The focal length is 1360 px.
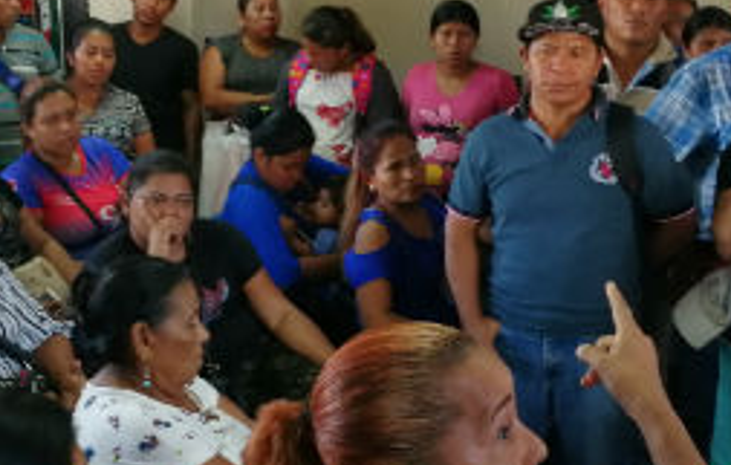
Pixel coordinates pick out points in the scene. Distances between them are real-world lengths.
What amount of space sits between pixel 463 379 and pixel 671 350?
2527 mm

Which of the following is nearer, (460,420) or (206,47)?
(460,420)

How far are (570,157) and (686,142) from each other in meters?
0.40

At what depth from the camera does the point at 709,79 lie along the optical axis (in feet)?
11.4

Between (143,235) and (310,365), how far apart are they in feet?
1.91

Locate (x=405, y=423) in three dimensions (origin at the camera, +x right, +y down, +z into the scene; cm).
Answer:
(4, 20, 144)

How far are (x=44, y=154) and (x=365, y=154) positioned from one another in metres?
1.06

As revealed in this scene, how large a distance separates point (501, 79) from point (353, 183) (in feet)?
4.34

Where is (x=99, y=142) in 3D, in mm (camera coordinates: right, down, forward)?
(-903, -303, 4622)

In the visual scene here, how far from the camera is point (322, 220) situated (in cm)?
455

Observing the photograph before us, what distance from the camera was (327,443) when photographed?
4.86ft

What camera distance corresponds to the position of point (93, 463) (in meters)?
2.38

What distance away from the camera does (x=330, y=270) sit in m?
4.27

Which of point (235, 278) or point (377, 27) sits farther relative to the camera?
point (377, 27)

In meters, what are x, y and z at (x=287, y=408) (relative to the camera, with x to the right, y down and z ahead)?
(-0.09, 0.21, 1.60)

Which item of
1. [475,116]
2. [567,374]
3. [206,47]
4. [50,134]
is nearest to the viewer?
[567,374]

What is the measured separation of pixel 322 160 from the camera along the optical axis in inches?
205

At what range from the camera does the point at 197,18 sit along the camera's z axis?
7.16 m

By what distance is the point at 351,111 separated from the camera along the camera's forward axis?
567 centimetres

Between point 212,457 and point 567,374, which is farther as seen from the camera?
point 567,374

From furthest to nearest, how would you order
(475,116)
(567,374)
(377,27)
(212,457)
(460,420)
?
(377,27)
(475,116)
(567,374)
(212,457)
(460,420)

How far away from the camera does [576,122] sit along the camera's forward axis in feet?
10.7

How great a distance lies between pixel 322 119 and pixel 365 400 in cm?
425
